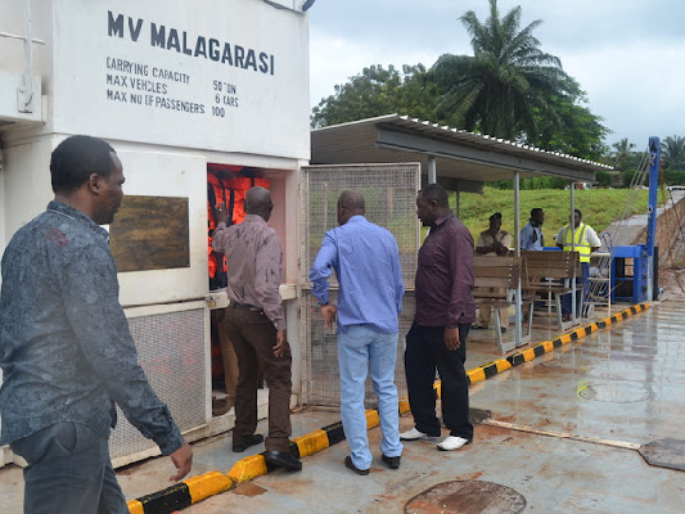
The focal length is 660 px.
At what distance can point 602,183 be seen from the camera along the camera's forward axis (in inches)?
1808

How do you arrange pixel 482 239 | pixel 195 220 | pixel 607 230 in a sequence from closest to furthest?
pixel 195 220, pixel 482 239, pixel 607 230

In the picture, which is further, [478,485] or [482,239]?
[482,239]

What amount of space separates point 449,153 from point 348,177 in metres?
1.80

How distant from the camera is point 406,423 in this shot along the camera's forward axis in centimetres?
630

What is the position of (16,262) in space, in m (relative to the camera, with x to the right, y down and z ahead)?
(-1.15, 0.02, 2.33)

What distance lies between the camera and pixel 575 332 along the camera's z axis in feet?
36.6

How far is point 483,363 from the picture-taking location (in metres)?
8.69

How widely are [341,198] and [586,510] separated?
280 centimetres

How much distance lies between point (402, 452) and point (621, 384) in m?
3.60

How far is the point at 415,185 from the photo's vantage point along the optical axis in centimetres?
634

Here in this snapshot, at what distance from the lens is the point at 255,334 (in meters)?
5.05

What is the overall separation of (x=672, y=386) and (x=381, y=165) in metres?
4.43

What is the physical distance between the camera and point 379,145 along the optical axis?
21.5 ft

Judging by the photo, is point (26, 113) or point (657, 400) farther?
point (657, 400)

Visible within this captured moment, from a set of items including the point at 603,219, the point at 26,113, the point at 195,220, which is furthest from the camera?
the point at 603,219

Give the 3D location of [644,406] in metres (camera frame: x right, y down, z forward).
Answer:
(3.11, 1.54, 6.79)

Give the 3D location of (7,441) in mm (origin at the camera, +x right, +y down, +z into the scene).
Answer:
(-1151, 633, 2258)

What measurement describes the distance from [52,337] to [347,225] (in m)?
3.08

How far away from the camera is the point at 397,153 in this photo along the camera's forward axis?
26.0ft

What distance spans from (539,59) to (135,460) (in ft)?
129

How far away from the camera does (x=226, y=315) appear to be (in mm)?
5228
